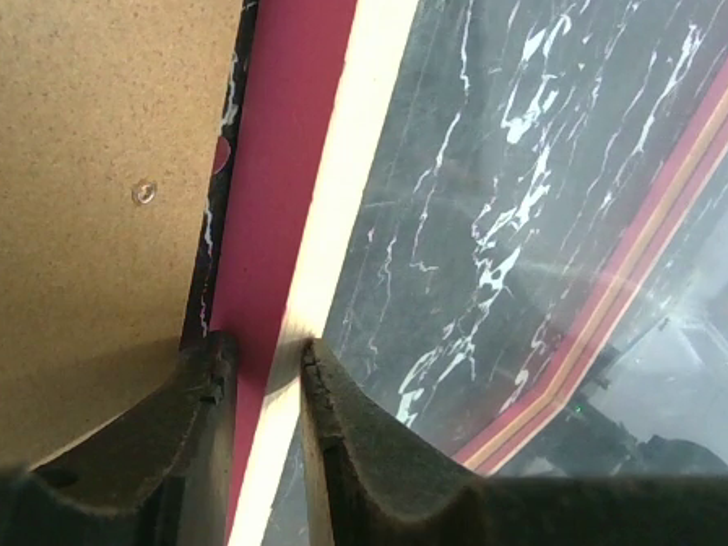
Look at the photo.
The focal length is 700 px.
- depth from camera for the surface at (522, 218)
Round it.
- about 27 cm
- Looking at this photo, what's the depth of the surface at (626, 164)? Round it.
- about 34 cm
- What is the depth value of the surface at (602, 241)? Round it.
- about 39 cm
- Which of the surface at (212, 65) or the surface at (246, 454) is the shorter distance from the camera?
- the surface at (212, 65)
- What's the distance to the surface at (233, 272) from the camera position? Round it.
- about 14 cm
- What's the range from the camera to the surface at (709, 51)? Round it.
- about 33 cm
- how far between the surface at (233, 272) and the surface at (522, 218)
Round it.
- about 16 cm
